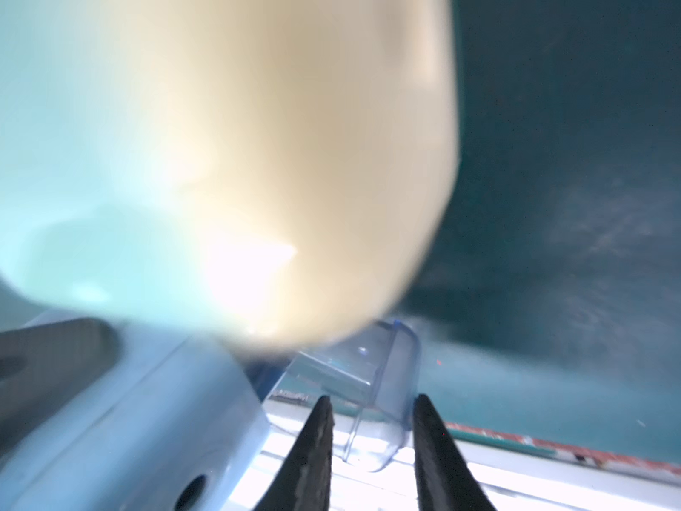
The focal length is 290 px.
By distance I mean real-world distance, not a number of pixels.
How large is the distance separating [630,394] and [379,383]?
8.4 cm

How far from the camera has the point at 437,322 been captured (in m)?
0.111

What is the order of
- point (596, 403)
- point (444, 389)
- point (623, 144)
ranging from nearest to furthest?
1. point (623, 144)
2. point (596, 403)
3. point (444, 389)

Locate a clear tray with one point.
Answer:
[375,397]

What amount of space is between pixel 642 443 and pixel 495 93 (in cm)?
12.3

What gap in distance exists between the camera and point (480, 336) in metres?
0.105

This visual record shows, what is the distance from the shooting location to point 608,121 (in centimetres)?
6.5

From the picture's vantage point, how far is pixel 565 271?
8.3 cm

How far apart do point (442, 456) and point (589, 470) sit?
0.092 metres

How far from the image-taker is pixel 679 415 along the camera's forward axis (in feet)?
0.276

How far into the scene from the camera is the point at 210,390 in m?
0.083

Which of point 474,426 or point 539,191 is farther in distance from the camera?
point 474,426

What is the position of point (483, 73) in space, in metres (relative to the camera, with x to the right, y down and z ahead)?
(0.038, -0.046, 0.073)

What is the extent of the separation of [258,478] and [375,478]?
0.120m

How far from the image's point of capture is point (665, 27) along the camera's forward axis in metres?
0.055

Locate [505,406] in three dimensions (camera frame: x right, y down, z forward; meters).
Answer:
(0.068, 0.057, 0.112)

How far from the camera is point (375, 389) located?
95 mm

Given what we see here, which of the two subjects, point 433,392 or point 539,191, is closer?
point 539,191
